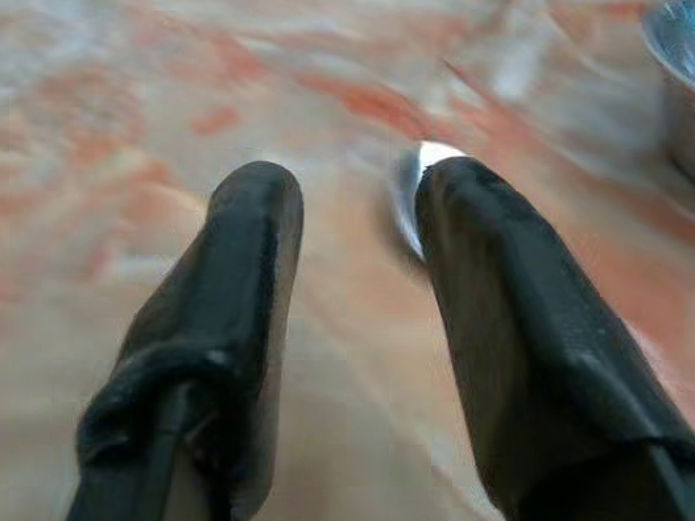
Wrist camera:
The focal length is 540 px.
what depth is point [56, 205] at
Answer in centimetres. Round it. Don't use digits.
nineteen centimetres
Depth reading at point [46, 486] in centimetres? Round it. Don't use digits.
twelve centimetres
Which of the two, point [30, 46] or point [441, 104], is further from the camera?
point [30, 46]
Are the camera and point [335, 143] separated by more than 46 centimetres? True or false?
false
From this vantage point, how far off is point [277, 122] in centimetres? Round it. Don't use digits.
twenty-three centimetres
